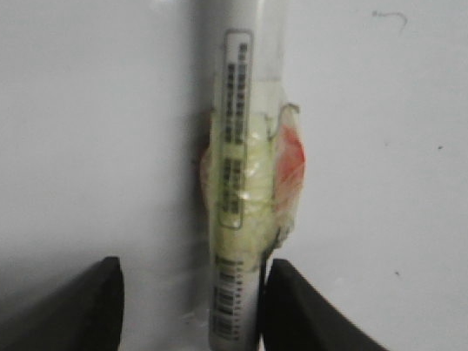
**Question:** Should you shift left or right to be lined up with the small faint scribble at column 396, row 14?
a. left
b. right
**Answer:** b.

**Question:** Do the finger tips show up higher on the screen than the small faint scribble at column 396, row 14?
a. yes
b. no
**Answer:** b.

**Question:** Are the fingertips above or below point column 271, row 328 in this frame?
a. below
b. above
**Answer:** b.

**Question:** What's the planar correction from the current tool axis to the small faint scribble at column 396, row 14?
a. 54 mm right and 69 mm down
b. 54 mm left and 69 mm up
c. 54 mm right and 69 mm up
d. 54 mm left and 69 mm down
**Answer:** c.

